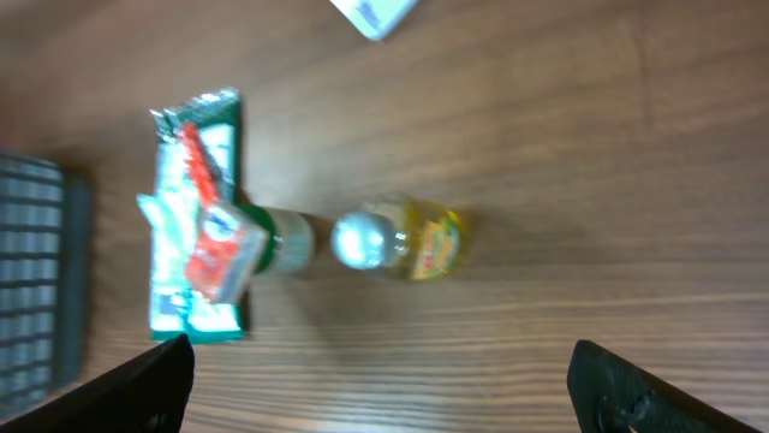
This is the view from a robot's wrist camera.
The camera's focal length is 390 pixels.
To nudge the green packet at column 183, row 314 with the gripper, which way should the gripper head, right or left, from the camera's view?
Left.

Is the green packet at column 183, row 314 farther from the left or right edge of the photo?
Right.

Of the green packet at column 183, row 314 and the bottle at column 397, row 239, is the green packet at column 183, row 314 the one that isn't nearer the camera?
Yes.

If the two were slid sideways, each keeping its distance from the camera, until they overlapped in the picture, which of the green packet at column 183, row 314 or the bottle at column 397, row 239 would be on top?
The bottle.

